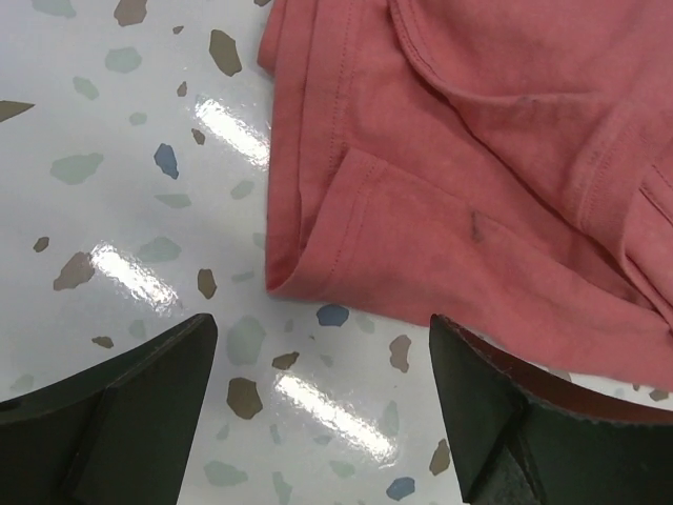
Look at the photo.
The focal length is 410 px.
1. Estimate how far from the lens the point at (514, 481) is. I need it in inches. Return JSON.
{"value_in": 3.0}
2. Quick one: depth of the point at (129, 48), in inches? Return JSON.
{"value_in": 7.0}
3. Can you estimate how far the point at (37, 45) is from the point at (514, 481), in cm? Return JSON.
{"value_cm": 22.8}
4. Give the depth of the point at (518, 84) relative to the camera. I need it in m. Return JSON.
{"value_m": 0.177}
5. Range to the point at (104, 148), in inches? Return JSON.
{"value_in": 7.0}
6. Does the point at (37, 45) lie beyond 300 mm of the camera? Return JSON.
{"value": false}
